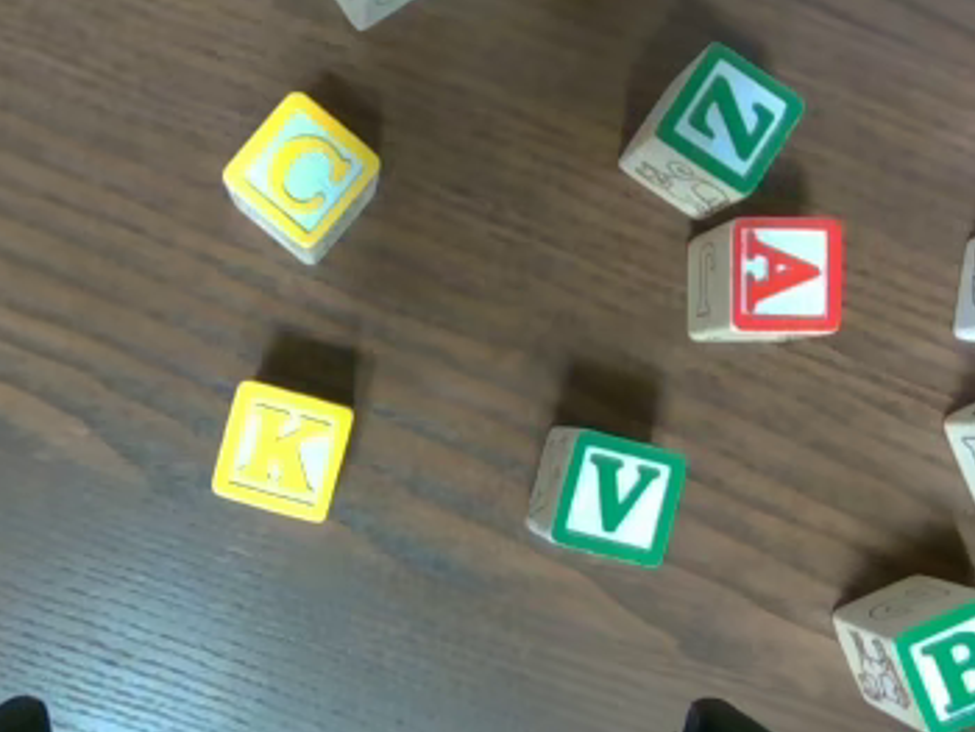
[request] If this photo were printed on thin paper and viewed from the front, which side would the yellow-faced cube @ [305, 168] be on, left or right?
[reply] left
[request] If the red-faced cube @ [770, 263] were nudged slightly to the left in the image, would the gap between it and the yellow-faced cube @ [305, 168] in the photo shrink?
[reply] yes
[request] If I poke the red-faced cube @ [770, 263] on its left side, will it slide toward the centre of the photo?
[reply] no
